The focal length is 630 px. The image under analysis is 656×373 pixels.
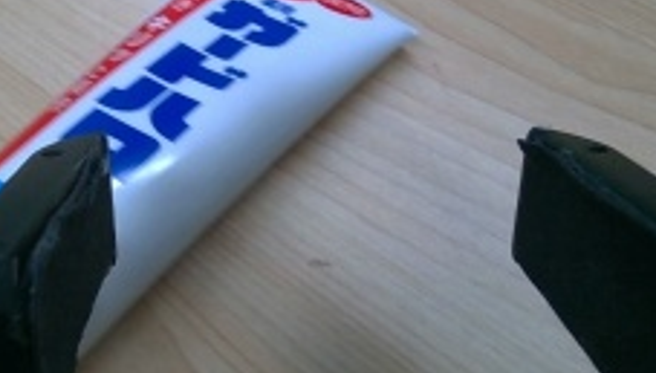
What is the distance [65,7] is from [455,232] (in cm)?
12.4

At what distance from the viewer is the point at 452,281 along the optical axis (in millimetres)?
153

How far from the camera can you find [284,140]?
0.147 m

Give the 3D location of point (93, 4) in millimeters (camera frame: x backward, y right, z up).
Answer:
(-172, -68, 53)

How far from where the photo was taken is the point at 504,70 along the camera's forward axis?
175mm

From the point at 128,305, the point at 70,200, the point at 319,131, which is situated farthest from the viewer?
the point at 319,131

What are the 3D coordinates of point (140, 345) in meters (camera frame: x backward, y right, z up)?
(-0.141, -0.042, -0.036)

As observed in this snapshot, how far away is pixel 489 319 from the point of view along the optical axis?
151 mm

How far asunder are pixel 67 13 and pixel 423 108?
0.104 m

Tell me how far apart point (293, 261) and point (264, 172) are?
2.4cm

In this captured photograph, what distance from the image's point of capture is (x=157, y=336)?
5.60 inches

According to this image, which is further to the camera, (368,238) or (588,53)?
(588,53)

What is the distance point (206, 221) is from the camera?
0.452 feet

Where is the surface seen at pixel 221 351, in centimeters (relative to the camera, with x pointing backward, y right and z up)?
(-14.3, -2.4, -3.7)

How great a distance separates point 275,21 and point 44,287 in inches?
3.93

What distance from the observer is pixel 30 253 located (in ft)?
0.212

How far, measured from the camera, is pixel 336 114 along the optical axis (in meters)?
0.166

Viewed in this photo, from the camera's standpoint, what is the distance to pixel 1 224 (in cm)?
6.7

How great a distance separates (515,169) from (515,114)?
0.016m

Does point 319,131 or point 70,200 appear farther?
point 319,131

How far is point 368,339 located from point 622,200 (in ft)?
0.259

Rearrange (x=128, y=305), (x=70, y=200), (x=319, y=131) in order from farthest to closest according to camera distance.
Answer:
(x=319, y=131)
(x=128, y=305)
(x=70, y=200)

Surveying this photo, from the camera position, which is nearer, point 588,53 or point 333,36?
point 333,36
